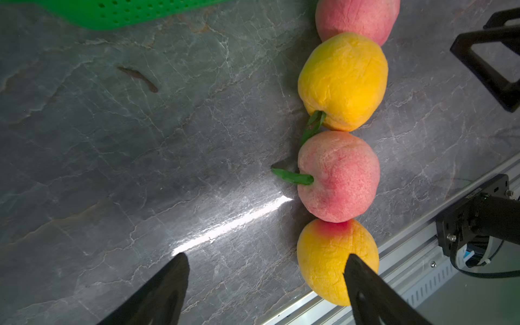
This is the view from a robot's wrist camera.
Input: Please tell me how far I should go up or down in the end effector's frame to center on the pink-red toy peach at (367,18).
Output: 0.120 metres up
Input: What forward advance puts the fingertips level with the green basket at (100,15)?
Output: 0.090 metres
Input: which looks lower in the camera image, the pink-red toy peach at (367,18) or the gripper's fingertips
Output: the gripper's fingertips
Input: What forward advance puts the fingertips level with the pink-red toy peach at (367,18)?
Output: 0.126 metres
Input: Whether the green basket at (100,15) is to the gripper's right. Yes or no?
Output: no
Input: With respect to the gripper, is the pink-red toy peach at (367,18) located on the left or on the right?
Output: right
